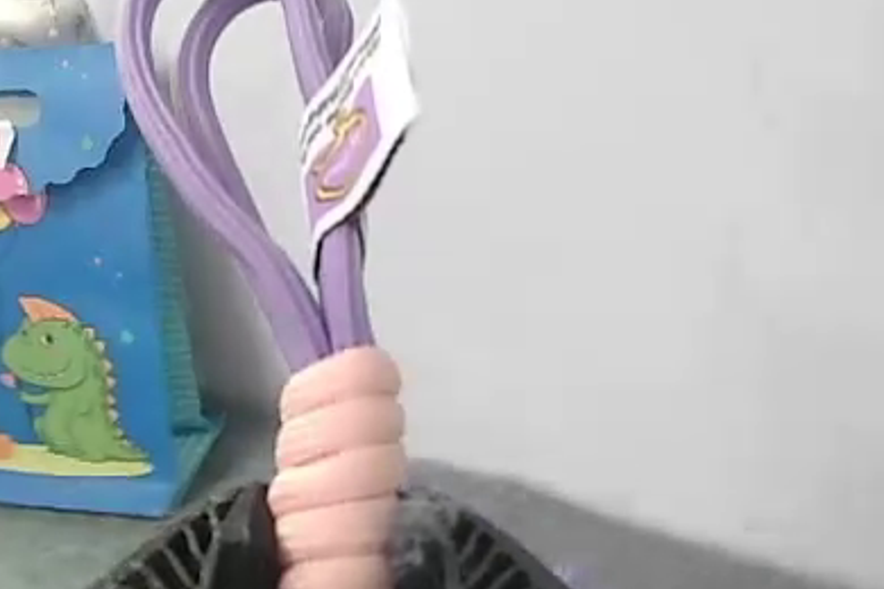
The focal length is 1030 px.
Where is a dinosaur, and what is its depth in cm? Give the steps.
Position in the image: (69, 388)
Edges: (27, 297), (104, 461)
Span in the image = sqrt((104 - 27)**2 + (461 - 297)**2) = 181 px
Actual span ~ 10.4 cm
Depth = focal length * actual span / span in the image = 1030 * 10.4 / 181 = 59.2 cm
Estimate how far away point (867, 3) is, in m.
0.37
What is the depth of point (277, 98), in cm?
52.1
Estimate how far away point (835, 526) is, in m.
0.48
